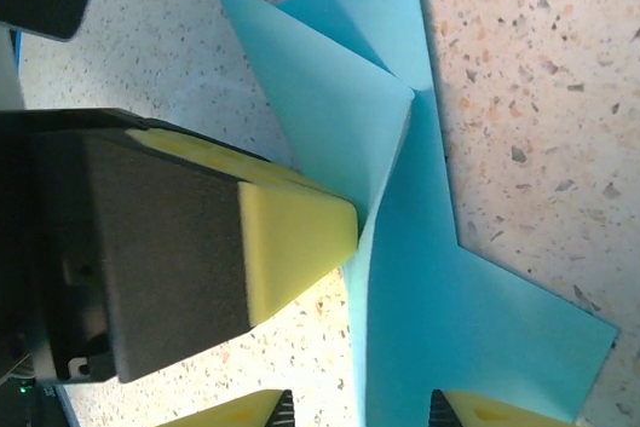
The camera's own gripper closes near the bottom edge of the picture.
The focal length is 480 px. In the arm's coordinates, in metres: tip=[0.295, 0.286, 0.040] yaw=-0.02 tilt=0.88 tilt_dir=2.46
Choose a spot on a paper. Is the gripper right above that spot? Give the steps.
Paper: at (443, 319)
Where the gripper would land: (455, 378)
Offset right in the picture ≈ -0.003 m
Offset up in the picture ≈ 0.015 m
Picture right, in the arm's axes = (cos(yaw), sin(yaw)) = (cos(-0.02), sin(-0.02)) = (1.000, -0.020)
Picture up, in the arm's axes = (-sin(yaw), cos(yaw)) = (0.020, 1.000)
Move = offset right × picture right + offset up × picture up = -0.003 × (1.000, -0.020) + 0.015 × (0.020, 1.000) = (-0.003, 0.015) m
Goal = tip + move = (0.295, 0.286) + (-0.003, 0.015) = (0.292, 0.301) m
Distance to move = √((-0.003)² + 0.015²) = 0.015 m
Lined up (within 0.02 m)? 0.015 < 0.02, so yes
